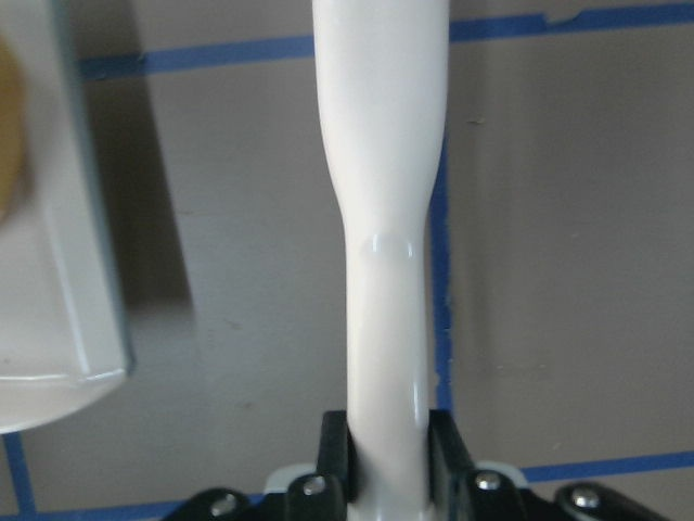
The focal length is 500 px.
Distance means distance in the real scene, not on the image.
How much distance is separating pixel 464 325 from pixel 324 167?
0.110 metres

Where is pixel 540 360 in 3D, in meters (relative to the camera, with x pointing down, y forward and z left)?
(0.053, 0.272, -0.104)

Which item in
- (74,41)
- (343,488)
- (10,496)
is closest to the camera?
(343,488)

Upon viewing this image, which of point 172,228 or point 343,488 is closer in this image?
point 343,488

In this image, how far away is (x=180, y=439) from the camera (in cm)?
27.7

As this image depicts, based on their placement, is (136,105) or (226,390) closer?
(136,105)

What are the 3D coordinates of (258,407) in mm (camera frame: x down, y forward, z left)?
(79, 274, 49)

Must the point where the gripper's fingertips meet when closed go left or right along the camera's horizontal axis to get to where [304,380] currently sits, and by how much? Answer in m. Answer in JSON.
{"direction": "left", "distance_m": 0.036}

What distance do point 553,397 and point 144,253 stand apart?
23.1cm

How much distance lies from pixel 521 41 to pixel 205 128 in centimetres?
15.8

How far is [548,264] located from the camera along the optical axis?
0.263m

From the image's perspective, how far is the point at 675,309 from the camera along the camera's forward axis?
0.880 ft

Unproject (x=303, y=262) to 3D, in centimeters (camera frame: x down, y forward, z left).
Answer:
(0.0, 25.9, 2.3)

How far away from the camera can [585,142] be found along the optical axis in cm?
25.1

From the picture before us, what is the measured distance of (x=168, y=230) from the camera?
255mm

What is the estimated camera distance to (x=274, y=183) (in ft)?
0.825

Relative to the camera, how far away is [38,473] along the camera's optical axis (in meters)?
0.279

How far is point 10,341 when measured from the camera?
0.866ft

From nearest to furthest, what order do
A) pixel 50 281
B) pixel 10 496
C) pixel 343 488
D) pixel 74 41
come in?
1. pixel 343 488
2. pixel 74 41
3. pixel 50 281
4. pixel 10 496

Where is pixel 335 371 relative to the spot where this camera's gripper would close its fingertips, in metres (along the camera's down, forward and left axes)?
(0.001, 0.111, 0.019)

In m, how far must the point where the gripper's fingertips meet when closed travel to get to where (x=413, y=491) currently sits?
0.020

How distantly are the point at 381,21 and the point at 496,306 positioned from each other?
0.549 ft

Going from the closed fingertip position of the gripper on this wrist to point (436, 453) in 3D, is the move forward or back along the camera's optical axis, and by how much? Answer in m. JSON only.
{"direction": "back", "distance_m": 0.019}

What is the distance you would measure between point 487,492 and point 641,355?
207 mm

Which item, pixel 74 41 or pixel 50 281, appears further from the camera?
pixel 50 281

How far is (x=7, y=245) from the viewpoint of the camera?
0.255 metres

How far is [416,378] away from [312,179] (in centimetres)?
13.4
